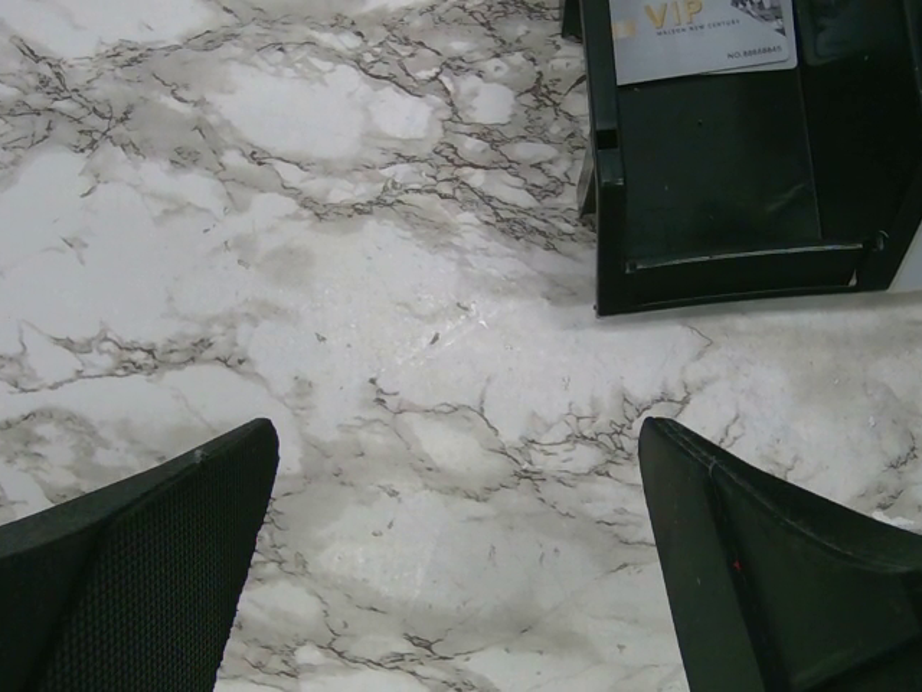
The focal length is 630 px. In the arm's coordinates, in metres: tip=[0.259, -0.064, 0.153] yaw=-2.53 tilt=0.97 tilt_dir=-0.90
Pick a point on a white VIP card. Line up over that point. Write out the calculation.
White VIP card: at (679, 36)
Going straight down, the gripper lands at: (494, 423)
Gap right in the picture: about 0.088 m
Gap up in the picture: about 0.180 m
Picture right, in the arm's axes = (cos(yaw), sin(yaw)) = (cos(-2.53), sin(-2.53)) = (-0.819, -0.574)
Picture up, in the arm's axes = (-sin(yaw), cos(yaw)) = (0.574, -0.819)
Move = gap right * picture right + gap up * picture up = 0.088 * (-0.819, -0.574) + 0.180 * (0.574, -0.819) = (0.031, -0.198) m
New position = tip + move = (0.259, -0.064) + (0.031, -0.198) = (0.290, -0.262) m
Length of the move = sqrt(0.031^2 + (-0.198)^2) = 0.200 m
Lined up before the move (within 0.02 m)? 0.200 >= 0.02, so no
